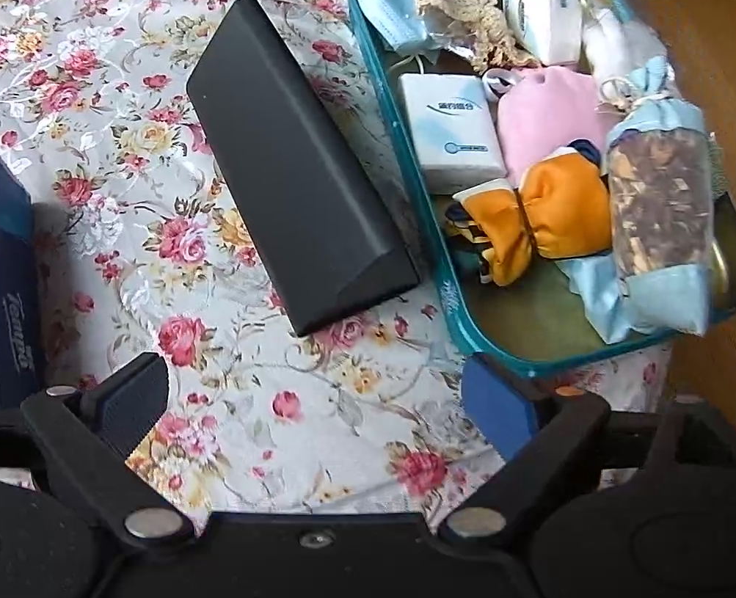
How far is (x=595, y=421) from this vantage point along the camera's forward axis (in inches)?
3.49

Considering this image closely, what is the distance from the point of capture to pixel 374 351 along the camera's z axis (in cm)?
24.7

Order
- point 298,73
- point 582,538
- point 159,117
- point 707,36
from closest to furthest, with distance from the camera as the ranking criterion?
point 582,538 < point 298,73 < point 159,117 < point 707,36

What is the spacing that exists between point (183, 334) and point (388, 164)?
14.0 cm

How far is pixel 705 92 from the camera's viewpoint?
0.823 m

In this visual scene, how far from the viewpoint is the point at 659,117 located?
0.209 metres

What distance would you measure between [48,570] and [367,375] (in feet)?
0.651

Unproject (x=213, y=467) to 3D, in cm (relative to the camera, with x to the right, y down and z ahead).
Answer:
(-6.5, 7.4, 22.2)

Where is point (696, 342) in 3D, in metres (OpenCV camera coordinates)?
(0.457, 0.072, 0.662)

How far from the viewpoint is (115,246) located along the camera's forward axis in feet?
0.832

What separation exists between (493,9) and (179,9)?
204 mm

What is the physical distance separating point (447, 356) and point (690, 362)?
0.572 meters

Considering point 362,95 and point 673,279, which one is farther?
point 362,95

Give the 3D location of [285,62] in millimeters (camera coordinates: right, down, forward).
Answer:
(-36, -105, 226)

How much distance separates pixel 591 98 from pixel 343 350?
0.613ft

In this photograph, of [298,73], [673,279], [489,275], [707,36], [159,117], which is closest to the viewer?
[673,279]

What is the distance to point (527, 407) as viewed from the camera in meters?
0.103

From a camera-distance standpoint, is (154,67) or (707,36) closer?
(154,67)

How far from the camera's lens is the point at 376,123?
11.84 inches

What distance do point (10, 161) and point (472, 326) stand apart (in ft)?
0.897

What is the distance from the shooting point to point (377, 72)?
28.7cm

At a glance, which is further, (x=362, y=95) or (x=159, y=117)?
(x=362, y=95)

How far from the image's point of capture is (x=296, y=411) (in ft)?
0.767
